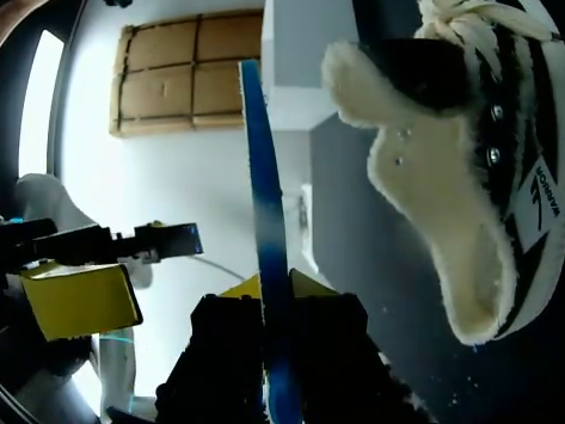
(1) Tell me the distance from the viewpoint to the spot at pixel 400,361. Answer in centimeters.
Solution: It's roughly 26.1 centimeters from the lens.
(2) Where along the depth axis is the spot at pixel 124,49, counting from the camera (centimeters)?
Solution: The spot at pixel 124,49 sits about 119.8 centimeters away.
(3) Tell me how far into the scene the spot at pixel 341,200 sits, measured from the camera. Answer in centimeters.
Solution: Depth: 49.1 centimeters.
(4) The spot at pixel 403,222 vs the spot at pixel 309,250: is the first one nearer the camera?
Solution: yes
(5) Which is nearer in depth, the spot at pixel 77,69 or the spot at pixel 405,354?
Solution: The nearer one is the spot at pixel 405,354.
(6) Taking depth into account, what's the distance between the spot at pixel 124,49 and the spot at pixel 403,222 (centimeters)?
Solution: Just about 187.8 centimeters.
